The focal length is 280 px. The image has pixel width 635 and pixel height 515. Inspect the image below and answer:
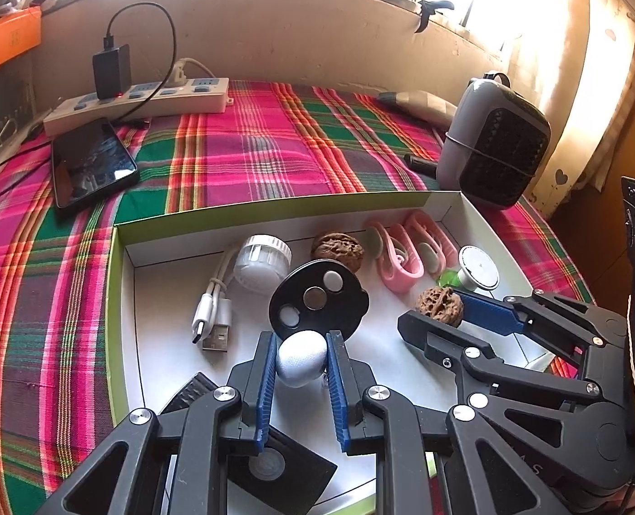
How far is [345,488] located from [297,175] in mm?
216

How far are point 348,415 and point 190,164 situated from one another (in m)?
0.213

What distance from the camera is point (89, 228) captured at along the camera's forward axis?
0.143m

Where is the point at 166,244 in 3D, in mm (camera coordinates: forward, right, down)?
(135, -81, -8)

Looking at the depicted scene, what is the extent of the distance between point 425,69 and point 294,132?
38.2 cm

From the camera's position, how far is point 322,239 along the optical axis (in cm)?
15.2

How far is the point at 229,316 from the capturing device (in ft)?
0.419

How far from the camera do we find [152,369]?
0.348 feet

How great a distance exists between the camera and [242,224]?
146mm

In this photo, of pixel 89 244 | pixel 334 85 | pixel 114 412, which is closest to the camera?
pixel 114 412

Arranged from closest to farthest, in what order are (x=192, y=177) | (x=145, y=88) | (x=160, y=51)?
(x=192, y=177) < (x=145, y=88) < (x=160, y=51)

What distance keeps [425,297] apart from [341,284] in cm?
5.3

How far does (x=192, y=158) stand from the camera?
209mm

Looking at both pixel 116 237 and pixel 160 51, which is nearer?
pixel 116 237

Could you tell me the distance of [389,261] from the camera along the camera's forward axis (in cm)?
16.5

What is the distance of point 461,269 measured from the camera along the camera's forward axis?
0.537 ft

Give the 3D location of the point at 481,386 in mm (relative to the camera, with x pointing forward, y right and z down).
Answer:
(88, 66, 50)

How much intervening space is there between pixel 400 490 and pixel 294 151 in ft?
0.836

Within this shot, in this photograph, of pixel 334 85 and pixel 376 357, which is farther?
pixel 334 85

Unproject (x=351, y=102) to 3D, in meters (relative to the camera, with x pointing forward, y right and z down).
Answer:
(0.397, 0.058, -0.248)

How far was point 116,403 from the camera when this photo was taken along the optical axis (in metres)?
0.068

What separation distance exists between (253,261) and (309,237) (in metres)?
0.052

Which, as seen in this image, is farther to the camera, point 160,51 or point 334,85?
point 334,85
